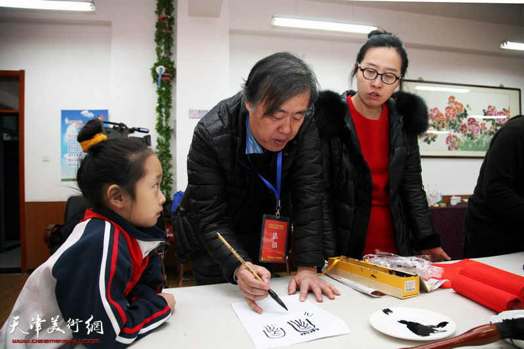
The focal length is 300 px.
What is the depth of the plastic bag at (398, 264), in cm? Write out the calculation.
Edge pixels: (366, 255), (441, 278)
Actual span ≈ 30.0 cm
Apparent span = sqrt((441 - 366)^2 + (278 - 255)^2) = 78 px
Distance = focal length * actual span / apparent span = 300 * 30.0 / 78 = 115.4 cm
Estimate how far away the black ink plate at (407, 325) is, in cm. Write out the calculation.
Edge pixels: (369, 319), (455, 329)
Actual span ≈ 21.8 cm
Apparent span = sqrt((455 - 369)^2 + (329 - 319)^2) = 87 px
Distance = focal length * actual span / apparent span = 300 * 21.8 / 87 = 75.2 cm
